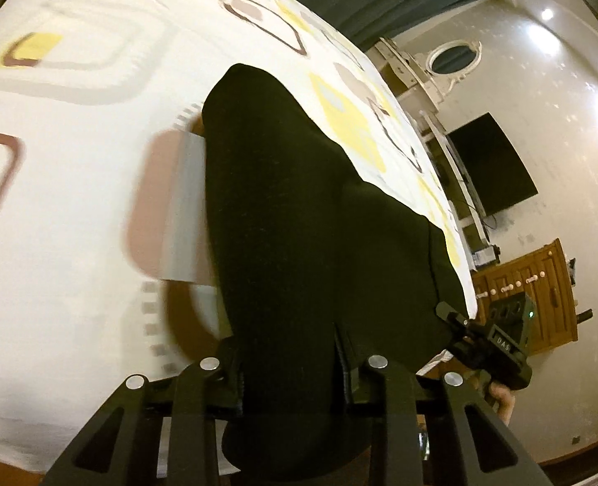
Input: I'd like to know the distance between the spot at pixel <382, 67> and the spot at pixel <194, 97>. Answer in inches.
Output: Roughly 112.6 inches.
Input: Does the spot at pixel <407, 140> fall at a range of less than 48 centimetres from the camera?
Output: No.
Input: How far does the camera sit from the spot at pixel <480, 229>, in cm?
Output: It's 143.2 centimetres away.
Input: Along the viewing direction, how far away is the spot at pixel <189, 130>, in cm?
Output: Looks like 17.1 centimetres.
